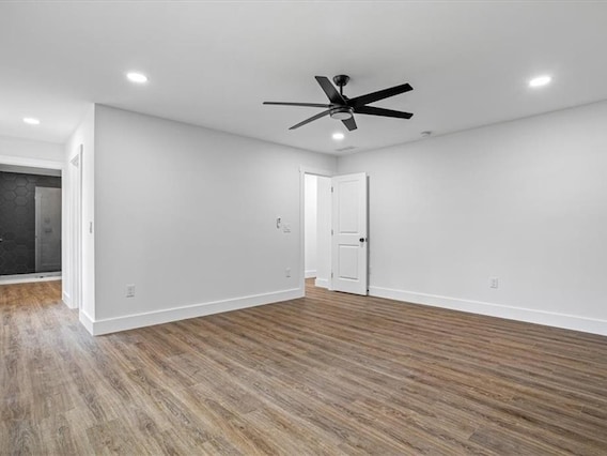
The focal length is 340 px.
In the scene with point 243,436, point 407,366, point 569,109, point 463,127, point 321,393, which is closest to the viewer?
point 243,436

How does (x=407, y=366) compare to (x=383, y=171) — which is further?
(x=383, y=171)

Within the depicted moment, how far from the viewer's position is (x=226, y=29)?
2.48 metres

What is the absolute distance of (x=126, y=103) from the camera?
155 inches

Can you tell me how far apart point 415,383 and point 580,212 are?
307 centimetres

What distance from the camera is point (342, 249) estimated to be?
21.5ft

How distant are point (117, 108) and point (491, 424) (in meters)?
4.72

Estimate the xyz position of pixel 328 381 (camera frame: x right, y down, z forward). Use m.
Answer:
(0.20, 1.22, 2.73)

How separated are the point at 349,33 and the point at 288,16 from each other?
0.49 metres

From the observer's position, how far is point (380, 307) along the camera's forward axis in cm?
525

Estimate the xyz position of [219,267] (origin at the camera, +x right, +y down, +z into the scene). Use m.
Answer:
(-1.22, 0.57, 5.01)

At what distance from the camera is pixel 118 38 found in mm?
2594

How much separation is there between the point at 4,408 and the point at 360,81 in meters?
3.81

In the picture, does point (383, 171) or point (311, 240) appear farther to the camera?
point (311, 240)

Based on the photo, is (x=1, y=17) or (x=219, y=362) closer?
(x=1, y=17)

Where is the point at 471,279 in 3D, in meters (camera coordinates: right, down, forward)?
(2.43, 0.75, 4.93)

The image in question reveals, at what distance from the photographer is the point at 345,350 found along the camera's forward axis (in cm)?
341

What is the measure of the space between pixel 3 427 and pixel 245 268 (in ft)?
11.0

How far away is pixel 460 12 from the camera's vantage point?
226cm

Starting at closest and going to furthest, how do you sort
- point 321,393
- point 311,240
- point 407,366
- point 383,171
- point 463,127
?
point 321,393
point 407,366
point 463,127
point 383,171
point 311,240

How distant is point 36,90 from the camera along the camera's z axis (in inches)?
142

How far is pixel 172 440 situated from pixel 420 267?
14.7 ft

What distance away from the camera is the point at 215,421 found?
7.12 feet
